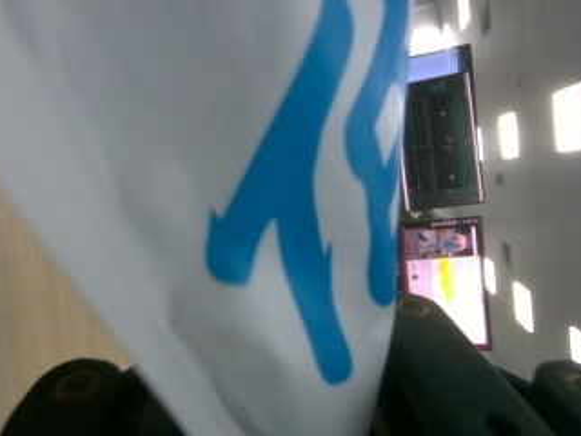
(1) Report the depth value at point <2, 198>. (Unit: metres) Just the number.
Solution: 0.15
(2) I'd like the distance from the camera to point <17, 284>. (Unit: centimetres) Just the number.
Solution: 15
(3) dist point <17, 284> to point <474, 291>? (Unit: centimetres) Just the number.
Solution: 147
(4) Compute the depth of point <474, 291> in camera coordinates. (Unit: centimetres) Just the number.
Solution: 140
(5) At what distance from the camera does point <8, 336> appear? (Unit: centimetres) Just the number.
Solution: 14
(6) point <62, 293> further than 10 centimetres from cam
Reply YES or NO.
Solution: YES
